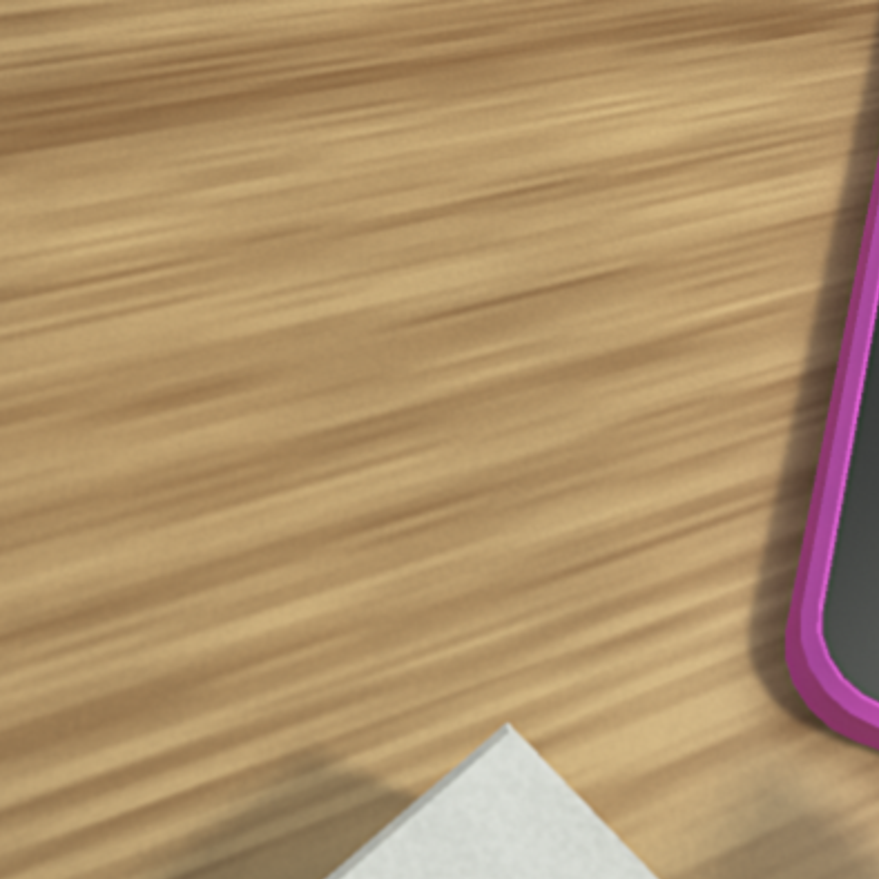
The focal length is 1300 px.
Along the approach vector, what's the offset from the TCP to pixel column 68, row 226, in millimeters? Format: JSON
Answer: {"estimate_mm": 73}
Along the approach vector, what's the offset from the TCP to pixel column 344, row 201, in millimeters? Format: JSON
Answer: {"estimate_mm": 86}
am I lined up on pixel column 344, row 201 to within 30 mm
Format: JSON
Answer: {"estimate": false}
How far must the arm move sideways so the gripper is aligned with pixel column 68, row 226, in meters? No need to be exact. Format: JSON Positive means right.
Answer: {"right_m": -0.07}
